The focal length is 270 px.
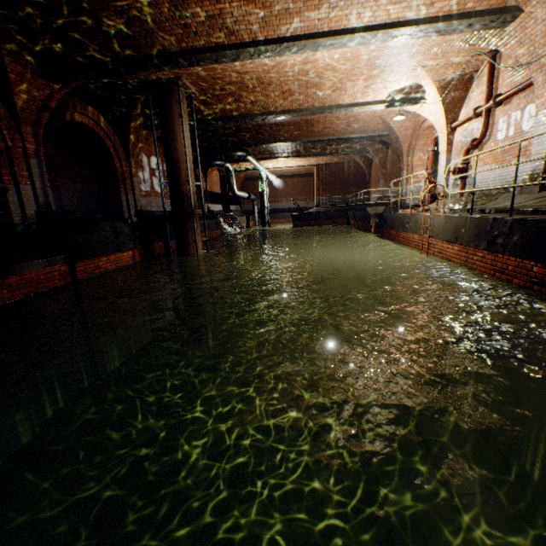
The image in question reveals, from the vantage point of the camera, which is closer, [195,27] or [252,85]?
[195,27]

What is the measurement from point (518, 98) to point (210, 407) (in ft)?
40.8

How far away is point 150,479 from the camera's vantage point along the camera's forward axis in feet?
19.4

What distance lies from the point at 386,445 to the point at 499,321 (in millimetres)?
3664

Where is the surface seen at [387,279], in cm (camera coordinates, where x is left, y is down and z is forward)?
(-535, 30, 1273)

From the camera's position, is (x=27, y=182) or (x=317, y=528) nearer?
(x=317, y=528)

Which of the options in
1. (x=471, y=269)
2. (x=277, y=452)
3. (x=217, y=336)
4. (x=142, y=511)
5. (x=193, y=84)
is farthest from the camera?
(x=217, y=336)

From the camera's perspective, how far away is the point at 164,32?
6.43 meters

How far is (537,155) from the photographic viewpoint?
6.78m

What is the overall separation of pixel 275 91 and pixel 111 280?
8.88 meters

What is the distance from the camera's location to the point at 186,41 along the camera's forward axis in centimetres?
668

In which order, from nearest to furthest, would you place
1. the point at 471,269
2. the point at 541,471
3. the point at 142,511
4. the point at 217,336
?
the point at 541,471 < the point at 142,511 < the point at 471,269 < the point at 217,336

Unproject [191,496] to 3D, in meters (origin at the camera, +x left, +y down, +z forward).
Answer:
(1.69, 4.65, 5.66)

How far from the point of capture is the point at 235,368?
1016 cm

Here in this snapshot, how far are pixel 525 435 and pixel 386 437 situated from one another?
267 centimetres

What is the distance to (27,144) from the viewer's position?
805 centimetres

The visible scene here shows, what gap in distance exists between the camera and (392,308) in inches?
480

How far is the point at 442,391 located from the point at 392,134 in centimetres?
1397

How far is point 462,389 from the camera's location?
262 inches

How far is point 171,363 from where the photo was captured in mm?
9805

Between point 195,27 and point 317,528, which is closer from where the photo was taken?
point 317,528

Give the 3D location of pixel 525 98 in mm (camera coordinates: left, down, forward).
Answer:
(-6794, -4686, 7332)

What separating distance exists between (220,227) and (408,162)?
12323 millimetres
